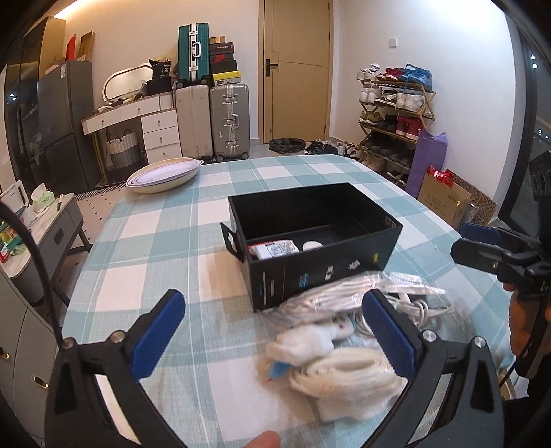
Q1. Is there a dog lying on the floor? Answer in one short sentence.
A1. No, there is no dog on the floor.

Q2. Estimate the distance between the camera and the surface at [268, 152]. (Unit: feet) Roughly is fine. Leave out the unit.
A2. 7

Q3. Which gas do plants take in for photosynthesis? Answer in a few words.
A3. Carbon dioxide

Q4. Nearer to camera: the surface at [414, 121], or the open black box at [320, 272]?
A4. open black box at [320, 272]

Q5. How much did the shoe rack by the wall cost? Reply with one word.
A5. Unknown

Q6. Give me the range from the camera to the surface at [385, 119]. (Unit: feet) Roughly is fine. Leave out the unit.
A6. 5

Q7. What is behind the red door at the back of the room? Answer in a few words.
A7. The door is brown, and it's closed.

